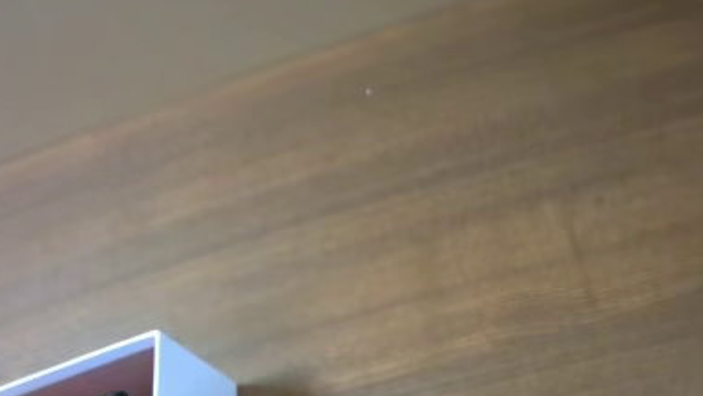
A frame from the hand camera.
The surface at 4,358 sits 21.1 inches from the camera.
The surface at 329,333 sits 17.0 inches from the camera.
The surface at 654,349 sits 13.2 inches from the camera.
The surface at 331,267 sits 18.4 inches from the camera.
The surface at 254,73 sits 26.4 inches from the camera.
